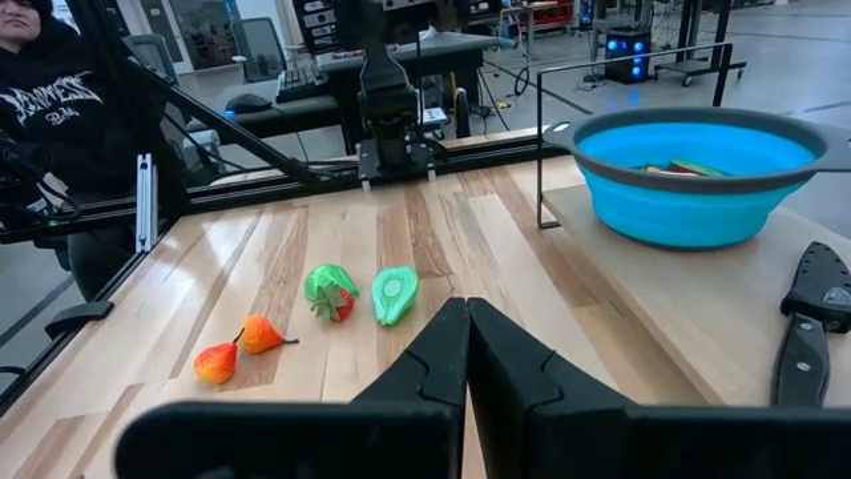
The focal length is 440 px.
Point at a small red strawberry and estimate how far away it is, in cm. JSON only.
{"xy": [333, 306], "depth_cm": 40.5}
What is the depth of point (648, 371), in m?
0.322
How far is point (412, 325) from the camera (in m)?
0.402
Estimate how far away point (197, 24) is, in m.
4.351
